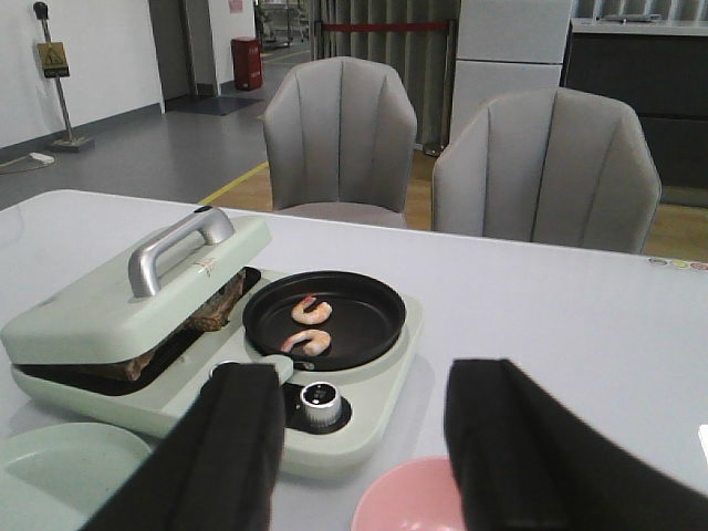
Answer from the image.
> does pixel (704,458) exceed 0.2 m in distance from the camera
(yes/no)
yes
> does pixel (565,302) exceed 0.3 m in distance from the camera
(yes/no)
yes
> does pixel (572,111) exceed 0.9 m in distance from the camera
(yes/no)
yes
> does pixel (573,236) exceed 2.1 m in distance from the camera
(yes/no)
no
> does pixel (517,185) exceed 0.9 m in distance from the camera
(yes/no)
yes
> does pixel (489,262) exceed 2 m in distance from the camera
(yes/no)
no
